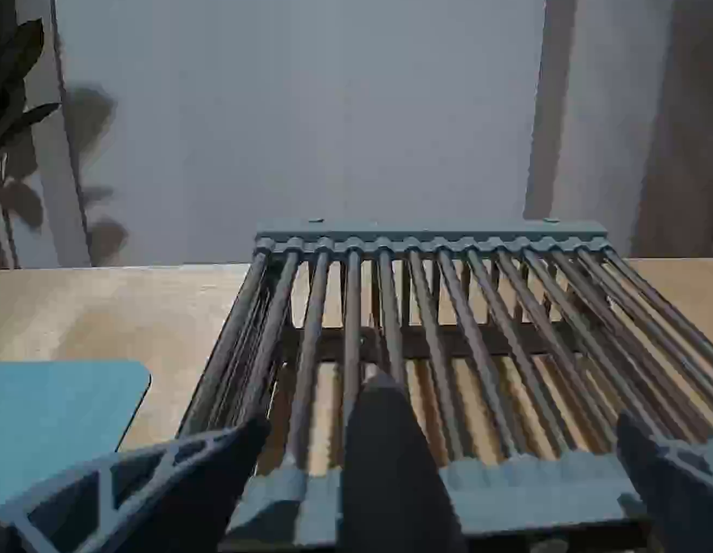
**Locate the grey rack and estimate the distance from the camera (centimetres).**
(x=475, y=350), 20.1 cm

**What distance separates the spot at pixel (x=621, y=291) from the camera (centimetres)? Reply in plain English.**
24.2 cm from the camera.

